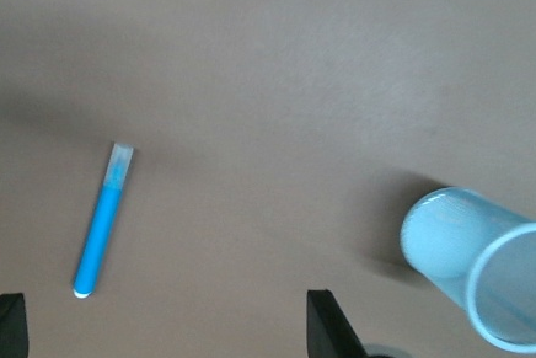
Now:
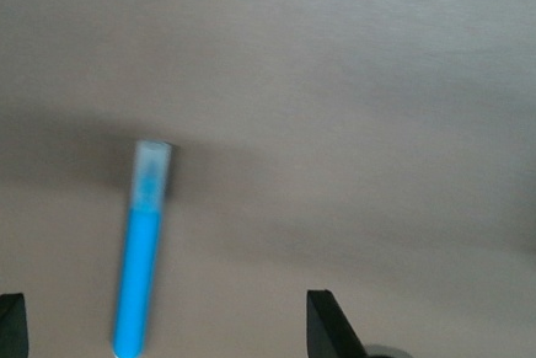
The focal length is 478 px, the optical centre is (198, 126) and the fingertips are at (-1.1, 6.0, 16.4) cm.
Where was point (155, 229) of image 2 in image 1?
[116, 201]
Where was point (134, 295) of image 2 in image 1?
[95, 243]
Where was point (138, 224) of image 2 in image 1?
[105, 196]
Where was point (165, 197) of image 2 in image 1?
[126, 179]
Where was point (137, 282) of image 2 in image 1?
[98, 234]
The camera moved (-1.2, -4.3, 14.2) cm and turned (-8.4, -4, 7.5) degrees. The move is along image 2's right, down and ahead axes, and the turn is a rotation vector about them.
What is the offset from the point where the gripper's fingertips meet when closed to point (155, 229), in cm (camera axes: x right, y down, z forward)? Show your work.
Same point in image 1: (116, 201)
Lens distortion: small
Without the rotation = (116, 201) rotated by (8.4, 4, -7.5) degrees = (157, 138)
Shift in y = 138 - 229 = -91 px
Pixels from centre = 138 - 126 = 12 px
Depth = (focal length × move down - pixels from centre × move ahead) / shift = (478 × (-4.3) - 12 × 14.2) / (-91) = (-2055.4 - 170.4) / (-91) = -2225.8 / (-91) = 24.5 cm
Right of the camera = (x - centre x) × depth / focal length = (155 - 198) × 24.5 / 478 = -2.2 cm
Down from the camera = (y - centre y) × depth / focal length = (229 - 126) × 24.5 / 478 = 5.3 cm
From the fingertips = (right, down, depth) - fingertips = (-2.2, 5.3, 24.5) - (-1.1, 6.0, 16.4) = (-1.1, -0.7, 8.1) cm
Between the fingers? no
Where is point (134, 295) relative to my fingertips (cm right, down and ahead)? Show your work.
Same point in image 1: (95, 243)
Lens distortion: small
Without the rotation = (95, 243) rotated by (8.4, 4, -7.5) degrees = (143, 180)
Shift in y = 180 - 295 = -115 px
Pixels from centre = 180 - 126 = 54 px
Depth = (focal length × move down - pixels from centre × move ahead) / shift = (478 × (-4.3) - 54 × 14.2) / (-115) = (-2055.4 - 766.8) / (-115) = -2822.2 / (-115) = 24.5 cm
Right of the camera = (x - centre x) × depth / focal length = (134 - 198) × 24.5 / 478 = -3.3 cm
Down from the camera = (y - centre y) × depth / focal length = (295 - 126) × 24.5 / 478 = 8.7 cm
From the fingertips = (right, down, depth) - fingertips = (-3.3, 8.7, 24.5) - (-1.1, 6.0, 16.4) = (-2.2, 2.7, 8.1) cm
Between the fingers? no
